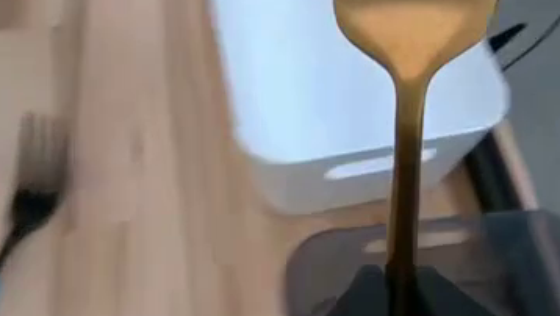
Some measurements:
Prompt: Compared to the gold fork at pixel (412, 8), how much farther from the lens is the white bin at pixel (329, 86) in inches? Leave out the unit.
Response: 10.7

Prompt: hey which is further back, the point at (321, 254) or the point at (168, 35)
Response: point at (168, 35)

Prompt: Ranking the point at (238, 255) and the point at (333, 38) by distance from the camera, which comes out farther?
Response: point at (333, 38)

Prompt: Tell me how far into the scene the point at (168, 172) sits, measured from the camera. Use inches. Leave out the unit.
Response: 12.9

